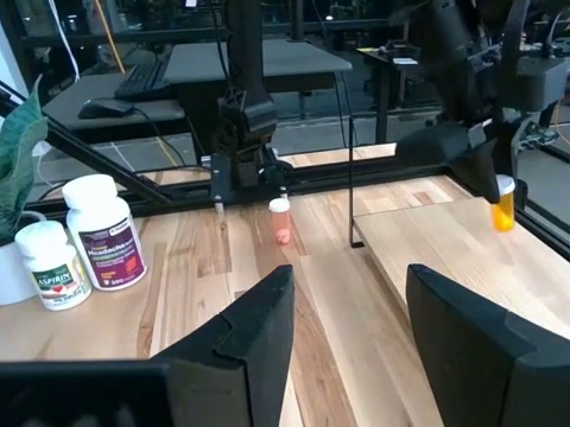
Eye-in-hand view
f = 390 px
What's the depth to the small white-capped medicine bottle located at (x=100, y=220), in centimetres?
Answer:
41.5
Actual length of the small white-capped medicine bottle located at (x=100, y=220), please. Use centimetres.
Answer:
13.4
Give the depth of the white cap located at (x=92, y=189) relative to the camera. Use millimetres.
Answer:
414
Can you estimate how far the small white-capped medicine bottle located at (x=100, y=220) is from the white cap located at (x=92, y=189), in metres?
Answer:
0.035
